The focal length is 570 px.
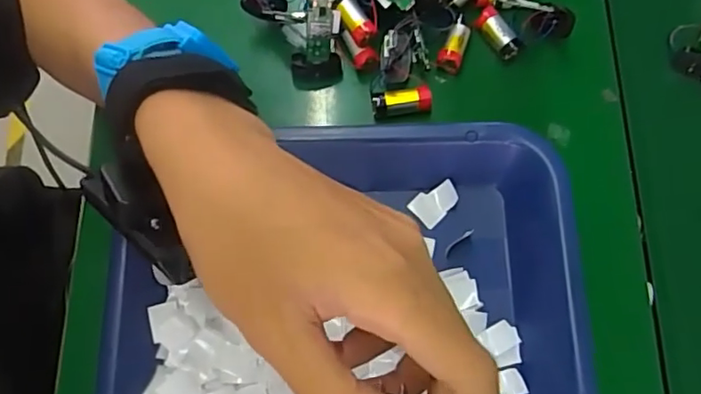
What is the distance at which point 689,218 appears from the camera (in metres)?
0.453

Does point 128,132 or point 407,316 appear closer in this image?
point 407,316

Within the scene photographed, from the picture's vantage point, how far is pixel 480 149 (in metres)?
0.327

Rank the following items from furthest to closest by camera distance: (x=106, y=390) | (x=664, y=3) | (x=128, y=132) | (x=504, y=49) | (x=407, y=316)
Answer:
(x=664, y=3), (x=504, y=49), (x=106, y=390), (x=128, y=132), (x=407, y=316)

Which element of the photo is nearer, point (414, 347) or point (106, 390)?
point (414, 347)

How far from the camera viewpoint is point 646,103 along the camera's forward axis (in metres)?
0.439

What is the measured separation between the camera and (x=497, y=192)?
1.103 ft

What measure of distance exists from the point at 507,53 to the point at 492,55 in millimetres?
12

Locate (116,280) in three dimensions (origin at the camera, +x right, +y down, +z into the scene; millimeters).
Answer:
(-126, 45, 308)

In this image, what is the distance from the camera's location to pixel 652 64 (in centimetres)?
42.8

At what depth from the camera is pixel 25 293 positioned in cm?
35.1

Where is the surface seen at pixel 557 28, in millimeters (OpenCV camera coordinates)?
(132, -108, 360)

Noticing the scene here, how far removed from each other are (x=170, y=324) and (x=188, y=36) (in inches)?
6.17

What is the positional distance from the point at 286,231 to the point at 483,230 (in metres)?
0.186

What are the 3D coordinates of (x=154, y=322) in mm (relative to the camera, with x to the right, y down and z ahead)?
(-107, 68, 310)

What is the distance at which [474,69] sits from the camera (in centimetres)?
38.2

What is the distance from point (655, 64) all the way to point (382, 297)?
366 mm

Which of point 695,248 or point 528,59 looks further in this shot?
point 695,248

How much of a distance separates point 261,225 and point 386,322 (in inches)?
1.99

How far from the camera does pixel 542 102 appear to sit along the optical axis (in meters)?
0.379

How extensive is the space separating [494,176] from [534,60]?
9.5 cm

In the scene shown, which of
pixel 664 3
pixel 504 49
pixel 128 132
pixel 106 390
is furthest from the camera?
pixel 664 3

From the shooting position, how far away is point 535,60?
0.372 meters
